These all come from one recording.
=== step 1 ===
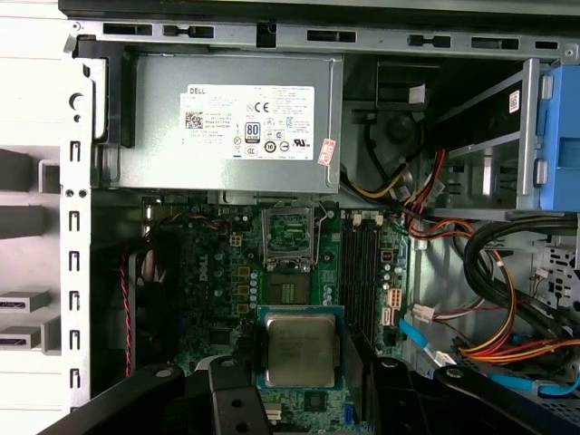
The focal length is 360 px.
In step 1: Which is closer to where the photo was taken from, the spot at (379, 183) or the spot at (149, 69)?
The spot at (149, 69)
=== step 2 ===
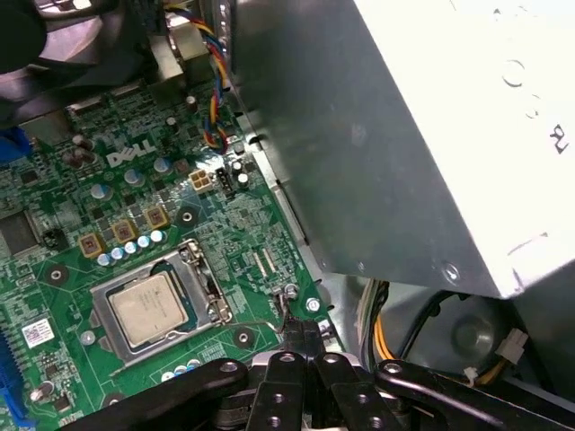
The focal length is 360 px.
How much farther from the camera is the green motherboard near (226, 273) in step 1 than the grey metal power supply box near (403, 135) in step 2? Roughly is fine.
11 in
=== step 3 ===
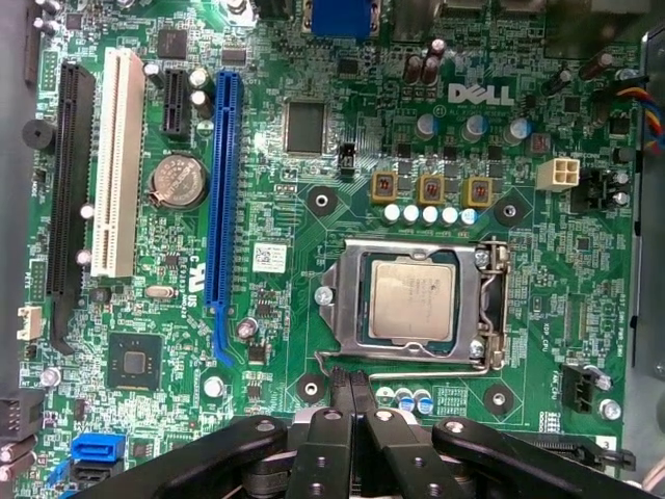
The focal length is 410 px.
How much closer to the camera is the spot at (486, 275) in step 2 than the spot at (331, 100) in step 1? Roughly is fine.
5 in
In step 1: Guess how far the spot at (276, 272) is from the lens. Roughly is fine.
14 in
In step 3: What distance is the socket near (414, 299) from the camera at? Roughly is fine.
6 in
